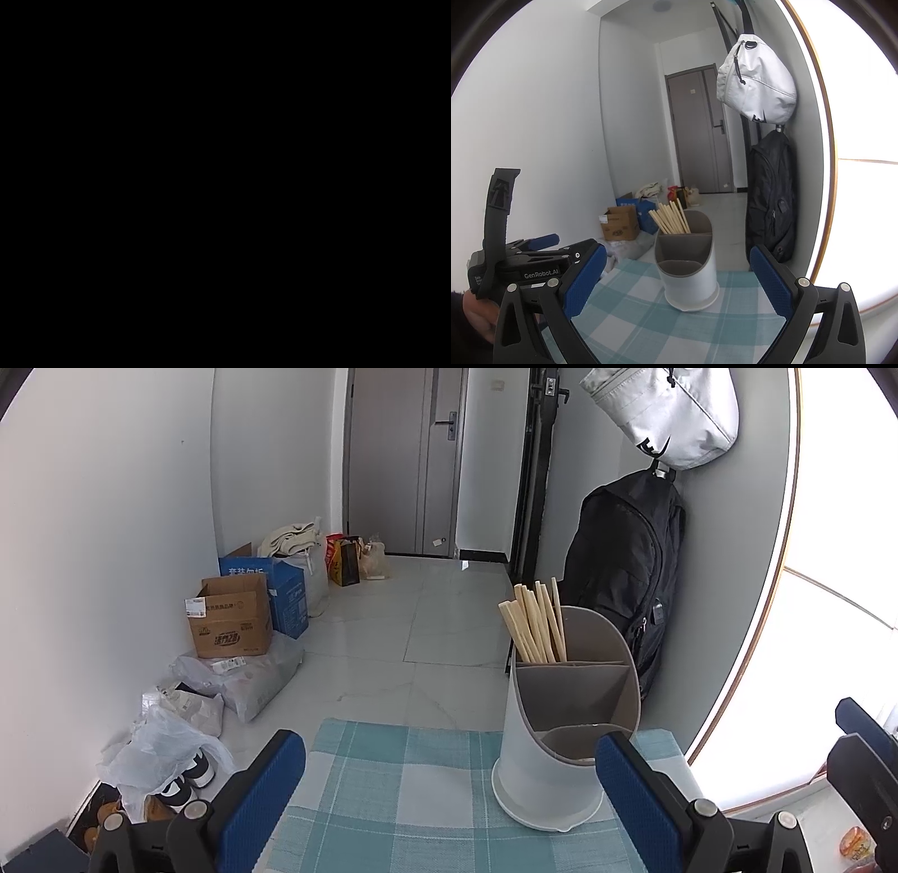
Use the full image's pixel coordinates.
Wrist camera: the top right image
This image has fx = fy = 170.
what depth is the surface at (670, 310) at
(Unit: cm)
Maybe 27.9 centimeters.
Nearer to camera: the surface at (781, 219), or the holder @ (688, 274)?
The holder @ (688, 274) is closer.
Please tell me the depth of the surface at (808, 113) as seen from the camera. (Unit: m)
It's roughly 0.265 meters from the lens.
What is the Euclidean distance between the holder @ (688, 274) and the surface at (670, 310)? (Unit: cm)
I'd say 11.1 centimeters.
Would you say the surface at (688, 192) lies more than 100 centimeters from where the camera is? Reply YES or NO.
YES
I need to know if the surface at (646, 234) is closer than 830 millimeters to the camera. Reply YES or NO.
NO
